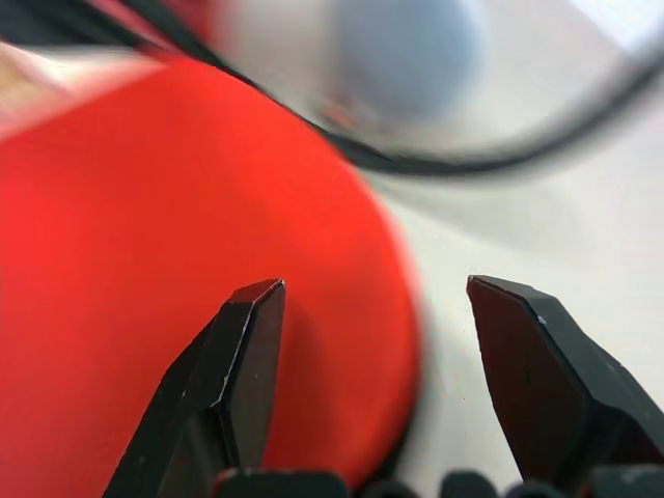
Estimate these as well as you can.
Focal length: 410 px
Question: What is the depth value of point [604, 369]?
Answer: 0.064 metres

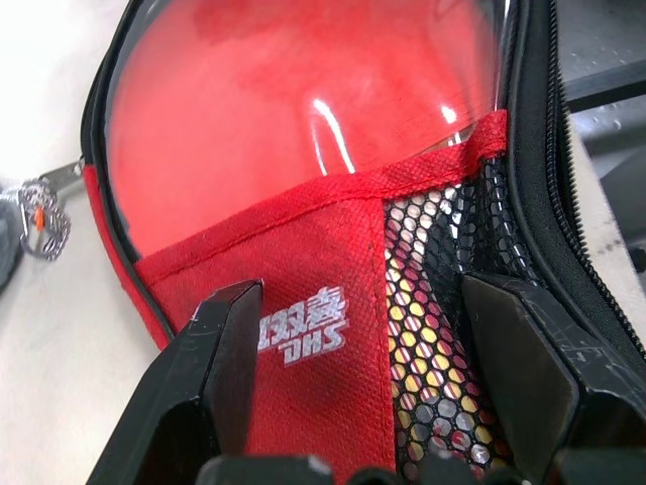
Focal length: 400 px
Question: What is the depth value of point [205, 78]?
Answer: 0.153 metres

